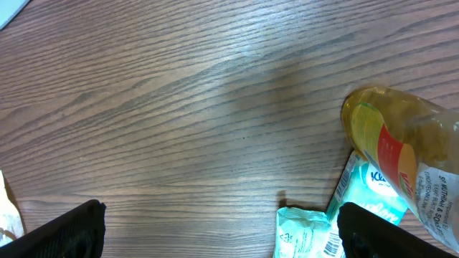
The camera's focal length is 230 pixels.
I want to know how far the bottle seen at <401, 155> is from the camera. Answer in a sentence.
The camera's distance to the bottle seen at <401, 155> comes out to 114mm.
teleop check: sideways distance from claw to the bottle seen at <401, 155>? Answer in a sentence.
The left/right gap between the gripper fingers and the bottle seen at <401, 155> measures 86mm to the right.
How far is the bottle seen at <401, 155> displaced vertically from the end effector's aim, in the end effector frame? Answer in a sentence.
Looking through the wrist camera, the vertical separation between the gripper's forward line and the bottle seen at <401, 155> is 12mm up.
